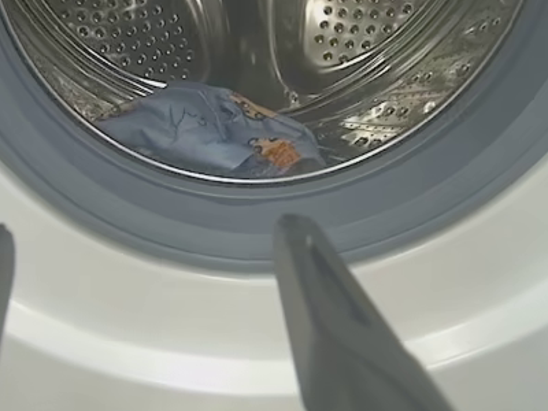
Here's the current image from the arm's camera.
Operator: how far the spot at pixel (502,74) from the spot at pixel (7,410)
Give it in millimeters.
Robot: That's roughly 349 millimeters.
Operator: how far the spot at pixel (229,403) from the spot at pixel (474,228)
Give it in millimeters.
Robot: That's roughly 178 millimeters.
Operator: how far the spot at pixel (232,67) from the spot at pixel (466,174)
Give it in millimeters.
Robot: That's roughly 370 millimeters.
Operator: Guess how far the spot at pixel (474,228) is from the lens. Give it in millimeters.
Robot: 390 millimeters from the camera.
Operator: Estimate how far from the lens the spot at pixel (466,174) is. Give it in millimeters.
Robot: The camera is 368 millimeters from the spot at pixel (466,174).
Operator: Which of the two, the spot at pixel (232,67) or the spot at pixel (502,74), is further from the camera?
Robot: The spot at pixel (232,67) is the more distant one.
